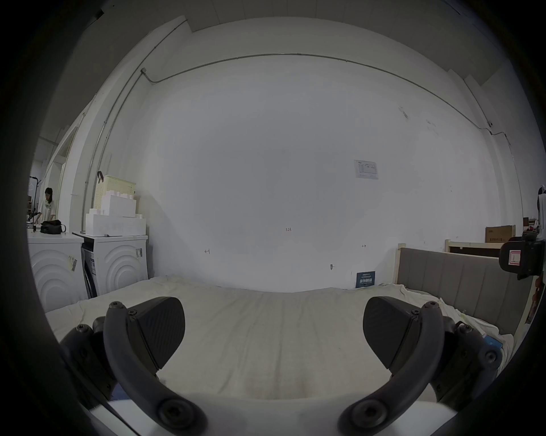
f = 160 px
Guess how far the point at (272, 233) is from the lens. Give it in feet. Somewhere near 3.9 feet.
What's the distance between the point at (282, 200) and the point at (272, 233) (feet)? roughly 0.8 feet
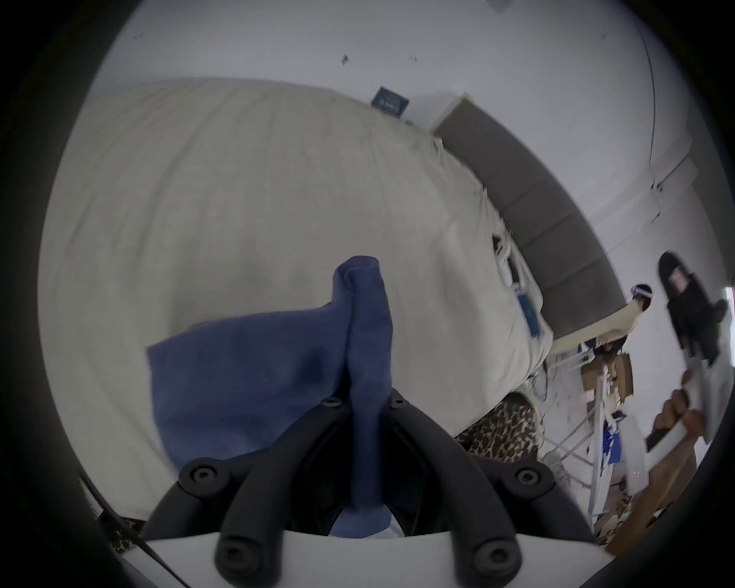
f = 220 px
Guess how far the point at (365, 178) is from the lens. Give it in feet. Somewhere near 1.3 feet.
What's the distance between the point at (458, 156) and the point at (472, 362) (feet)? roughly 3.0 feet
